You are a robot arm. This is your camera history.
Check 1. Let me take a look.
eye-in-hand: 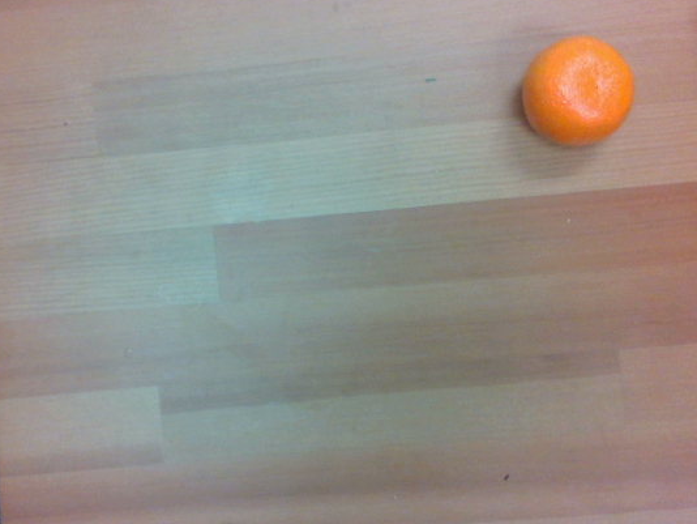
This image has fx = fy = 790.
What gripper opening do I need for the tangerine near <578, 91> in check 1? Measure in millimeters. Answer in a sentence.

The estimated width of the tangerine near <578, 91> in check 1 is 53 millimetres.

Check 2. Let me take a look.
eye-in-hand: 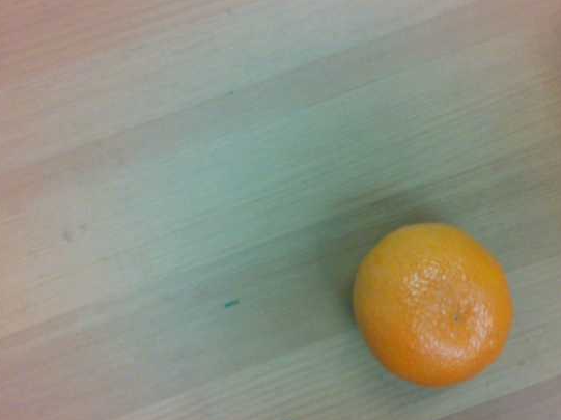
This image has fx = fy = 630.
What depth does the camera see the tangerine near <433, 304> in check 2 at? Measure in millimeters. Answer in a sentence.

In camera coordinates, the tangerine near <433, 304> in check 2 has a depth of 191 millimetres.

